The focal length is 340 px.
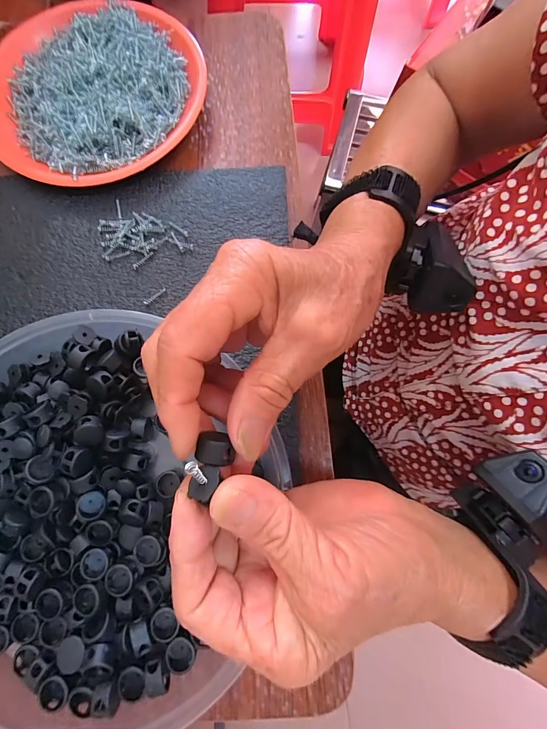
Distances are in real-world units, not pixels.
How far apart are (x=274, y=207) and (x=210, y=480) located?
225 mm

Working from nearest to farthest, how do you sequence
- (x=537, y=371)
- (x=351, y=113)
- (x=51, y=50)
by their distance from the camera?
(x=537, y=371), (x=51, y=50), (x=351, y=113)

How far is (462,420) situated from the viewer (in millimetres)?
275

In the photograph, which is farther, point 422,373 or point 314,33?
point 314,33

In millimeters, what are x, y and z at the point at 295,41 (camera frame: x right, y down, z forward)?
(55, -909, 932)

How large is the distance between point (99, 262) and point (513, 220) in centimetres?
28.1

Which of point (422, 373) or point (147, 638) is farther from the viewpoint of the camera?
point (422, 373)

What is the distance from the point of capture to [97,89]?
266 mm

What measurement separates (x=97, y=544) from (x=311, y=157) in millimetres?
1003

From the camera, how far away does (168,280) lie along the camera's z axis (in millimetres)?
259

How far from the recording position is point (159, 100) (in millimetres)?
277

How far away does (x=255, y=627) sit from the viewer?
13.3cm

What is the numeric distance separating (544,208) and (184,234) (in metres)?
0.230

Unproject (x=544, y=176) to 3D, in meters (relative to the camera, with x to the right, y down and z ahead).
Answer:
(0.147, -0.104, 0.200)

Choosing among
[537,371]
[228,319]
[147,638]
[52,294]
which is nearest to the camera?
[228,319]

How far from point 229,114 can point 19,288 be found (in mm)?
239

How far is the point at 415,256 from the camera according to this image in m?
0.214

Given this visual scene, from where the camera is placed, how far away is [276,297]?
13.5 centimetres

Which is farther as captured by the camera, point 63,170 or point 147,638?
point 63,170

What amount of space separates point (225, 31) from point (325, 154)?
64.8cm

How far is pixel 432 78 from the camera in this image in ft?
0.777

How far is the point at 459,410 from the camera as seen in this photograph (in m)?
0.272

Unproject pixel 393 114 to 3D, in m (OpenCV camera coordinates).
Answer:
(0.079, -0.168, 0.232)
